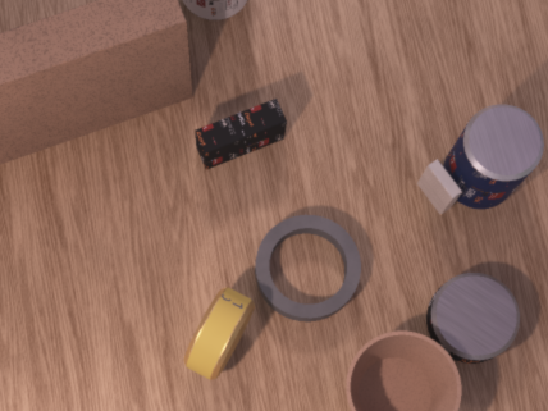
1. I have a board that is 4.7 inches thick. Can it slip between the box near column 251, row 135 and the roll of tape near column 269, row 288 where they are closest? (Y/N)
N.
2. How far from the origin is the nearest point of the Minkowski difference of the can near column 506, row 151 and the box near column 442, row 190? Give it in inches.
0.3 inches.
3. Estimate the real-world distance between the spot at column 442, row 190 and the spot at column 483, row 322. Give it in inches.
5.2 inches.
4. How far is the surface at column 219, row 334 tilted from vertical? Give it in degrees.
81°.
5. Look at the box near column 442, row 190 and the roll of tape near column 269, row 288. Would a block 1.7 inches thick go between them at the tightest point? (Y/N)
Y.
